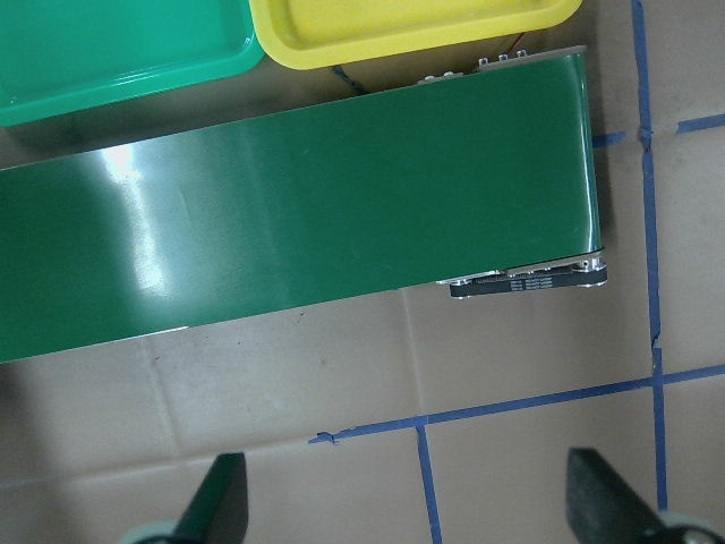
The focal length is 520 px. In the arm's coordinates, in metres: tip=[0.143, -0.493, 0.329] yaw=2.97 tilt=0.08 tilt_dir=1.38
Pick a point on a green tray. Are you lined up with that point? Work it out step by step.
Green tray: pixel (74, 56)
Spot straight below the gripper: (381, 290)
Offset right in the picture ≈ -0.254 m
Offset up in the picture ≈ 0.195 m
Picture right, in the arm's axes = (cos(yaw), sin(yaw)) = (cos(2.97), sin(2.97)) = (-0.985, 0.171)
Picture up, in the arm's axes = (-sin(yaw), cos(yaw)) = (-0.171, -0.985)
Move = offset right * picture right + offset up * picture up = -0.254 * (-0.985, 0.171) + 0.195 * (-0.171, -0.985) = (0.217, -0.236) m
Goal = tip + move = (0.143, -0.493) + (0.217, -0.236) = (0.360, -0.729) m
Distance to move = sqrt(0.217^2 + (-0.236)^2) = 0.321 m
Lined up (within 0.02 m)? 0.321 >= 0.02, so no
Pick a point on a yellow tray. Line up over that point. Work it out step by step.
Yellow tray: pixel (306, 34)
Spot straight below the gripper: (381, 290)
Offset right in the picture ≈ -0.057 m
Offset up in the picture ≈ 0.208 m
Picture right, in the arm's axes = (cos(yaw), sin(yaw)) = (cos(2.97), sin(2.97)) = (-0.985, 0.171)
Picture up, in the arm's axes = (-sin(yaw), cos(yaw)) = (-0.171, -0.985)
Move = offset right * picture right + offset up * picture up = -0.057 * (-0.985, 0.171) + 0.208 * (-0.171, -0.985) = (0.021, -0.215) m
Goal = tip + move = (0.143, -0.493) + (0.021, -0.215) = (0.164, -0.708) m
Distance to move = sqrt(0.021^2 + (-0.215)^2) = 0.216 m
Lined up already (within 0.02 m)? 0.216 >= 0.02, so no
